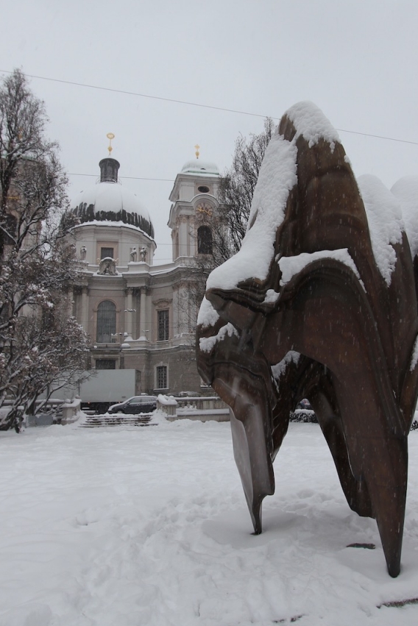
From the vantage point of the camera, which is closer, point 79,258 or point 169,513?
point 169,513

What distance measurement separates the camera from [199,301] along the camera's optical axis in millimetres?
27256

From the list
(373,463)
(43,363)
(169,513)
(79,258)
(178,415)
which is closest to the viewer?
(373,463)

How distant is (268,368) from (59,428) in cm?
1978

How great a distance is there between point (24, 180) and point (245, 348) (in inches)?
755

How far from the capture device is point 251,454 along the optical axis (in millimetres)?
5152

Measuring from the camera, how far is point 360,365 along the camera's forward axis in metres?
4.51

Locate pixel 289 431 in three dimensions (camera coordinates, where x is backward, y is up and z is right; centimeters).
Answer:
(-1840, -428, 294)

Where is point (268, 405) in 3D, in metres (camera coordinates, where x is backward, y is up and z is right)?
(-5.20, -0.95, 0.62)

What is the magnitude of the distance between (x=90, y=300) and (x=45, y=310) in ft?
109

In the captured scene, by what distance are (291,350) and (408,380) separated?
125 cm

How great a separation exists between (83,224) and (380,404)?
5417 centimetres

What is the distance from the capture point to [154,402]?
3338 cm

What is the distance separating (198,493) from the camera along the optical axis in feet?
25.4

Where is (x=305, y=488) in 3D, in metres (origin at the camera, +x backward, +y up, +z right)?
(-7.84, -2.68, 1.49)

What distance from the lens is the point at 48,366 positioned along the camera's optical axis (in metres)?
19.2

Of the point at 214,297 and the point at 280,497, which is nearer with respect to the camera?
the point at 214,297

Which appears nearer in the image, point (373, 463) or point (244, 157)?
point (373, 463)

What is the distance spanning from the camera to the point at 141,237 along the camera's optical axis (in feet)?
188

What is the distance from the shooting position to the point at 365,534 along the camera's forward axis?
5438 millimetres

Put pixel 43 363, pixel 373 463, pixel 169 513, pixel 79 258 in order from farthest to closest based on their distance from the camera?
pixel 79 258
pixel 43 363
pixel 169 513
pixel 373 463

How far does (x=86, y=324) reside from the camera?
5289 centimetres

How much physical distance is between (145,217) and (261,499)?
5689cm
